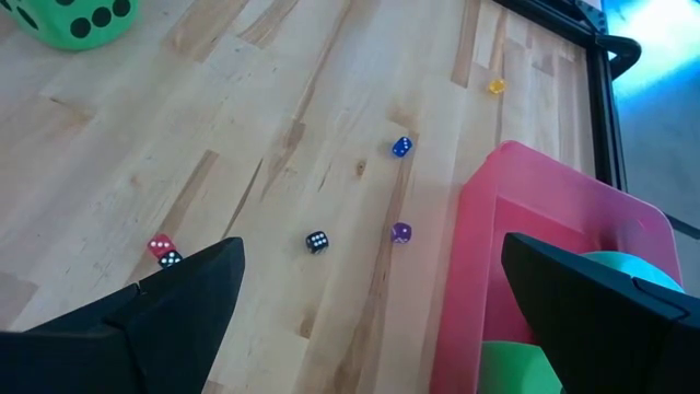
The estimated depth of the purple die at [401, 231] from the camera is 0.304m.
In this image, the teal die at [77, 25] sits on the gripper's left.
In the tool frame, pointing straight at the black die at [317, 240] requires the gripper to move down.
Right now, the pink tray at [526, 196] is 0.298m from the gripper tips.
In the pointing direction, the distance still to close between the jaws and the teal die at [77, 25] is 0.203m.
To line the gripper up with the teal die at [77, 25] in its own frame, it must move 0.083m up.
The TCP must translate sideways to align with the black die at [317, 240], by 0.034m left.
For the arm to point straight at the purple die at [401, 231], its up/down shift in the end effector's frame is 0.078m down.
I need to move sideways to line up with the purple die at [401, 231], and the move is 0.035m right.
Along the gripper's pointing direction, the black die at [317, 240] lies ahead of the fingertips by 0.151m.
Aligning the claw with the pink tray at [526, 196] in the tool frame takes 0.167m right and 0.069m down.
